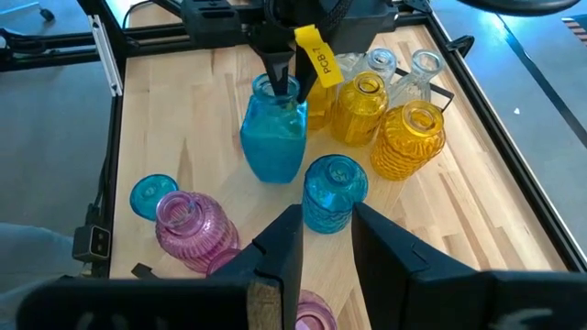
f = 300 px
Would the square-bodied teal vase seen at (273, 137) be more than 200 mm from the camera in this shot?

yes

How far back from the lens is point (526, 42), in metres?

2.012 m

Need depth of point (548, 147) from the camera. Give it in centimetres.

162.2 cm

